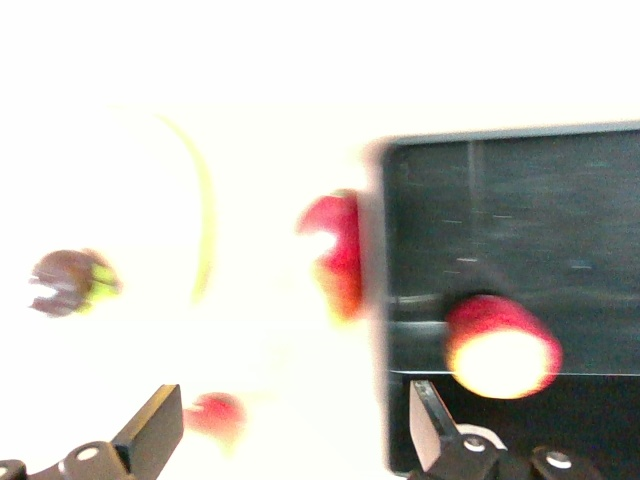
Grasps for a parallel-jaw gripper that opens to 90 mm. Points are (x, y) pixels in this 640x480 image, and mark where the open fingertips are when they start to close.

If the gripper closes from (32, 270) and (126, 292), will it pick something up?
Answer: Yes

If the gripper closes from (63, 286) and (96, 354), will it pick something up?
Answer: No

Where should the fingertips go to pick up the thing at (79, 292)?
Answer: [[44, 241], [110, 313]]

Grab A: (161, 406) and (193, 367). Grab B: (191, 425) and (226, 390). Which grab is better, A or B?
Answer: B

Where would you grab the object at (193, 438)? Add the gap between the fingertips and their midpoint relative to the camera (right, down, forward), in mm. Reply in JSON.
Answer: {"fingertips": [[189, 389], [242, 443]], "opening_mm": 84, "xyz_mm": [-110, 178, 398]}

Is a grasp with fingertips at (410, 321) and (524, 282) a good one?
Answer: No

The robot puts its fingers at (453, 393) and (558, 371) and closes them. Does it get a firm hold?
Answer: No

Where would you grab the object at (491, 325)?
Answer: [[442, 358], [548, 321]]

